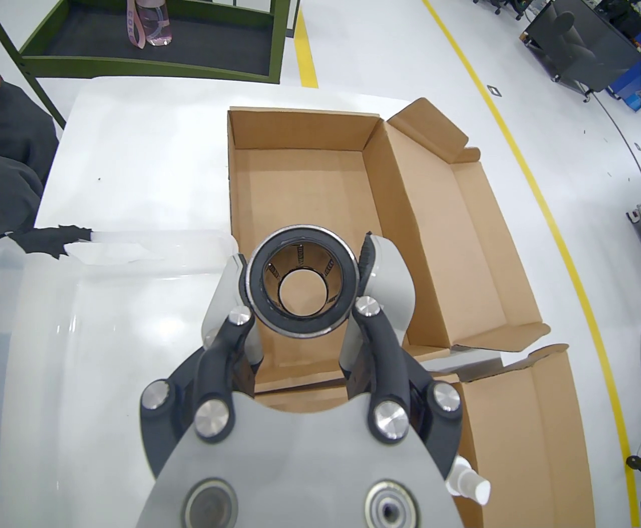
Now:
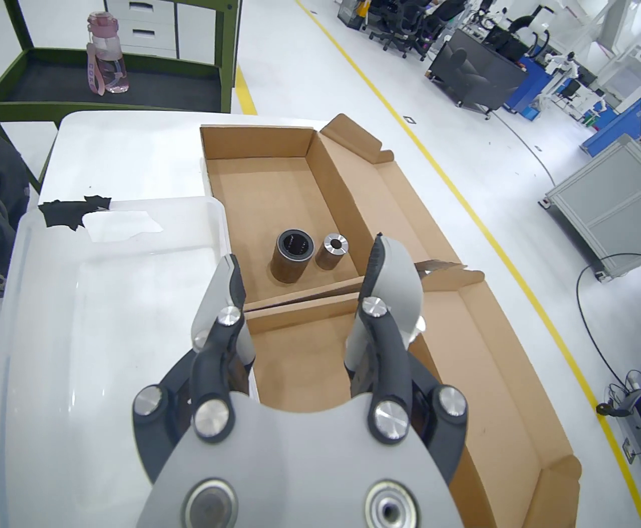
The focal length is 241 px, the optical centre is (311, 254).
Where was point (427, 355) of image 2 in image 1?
hidden
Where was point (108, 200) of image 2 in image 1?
[88, 231]
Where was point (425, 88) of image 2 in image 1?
[518, 53]
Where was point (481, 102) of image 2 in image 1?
[582, 80]
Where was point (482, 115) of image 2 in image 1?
[580, 95]
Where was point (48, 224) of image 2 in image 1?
[26, 250]
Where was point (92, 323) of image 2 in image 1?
[86, 355]
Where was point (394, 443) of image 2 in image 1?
on the gripper
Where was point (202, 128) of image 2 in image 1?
[231, 111]
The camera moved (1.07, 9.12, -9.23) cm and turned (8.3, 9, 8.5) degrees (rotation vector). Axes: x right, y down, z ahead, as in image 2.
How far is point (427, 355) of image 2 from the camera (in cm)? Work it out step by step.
Match in image 1: hidden, so can't triangulate
Depth by eye: about 29.3 cm
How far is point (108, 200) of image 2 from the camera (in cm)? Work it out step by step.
Match in image 1: (88, 231)
Lens distortion: too large to triangulate
Depth by eye: about 24.5 cm
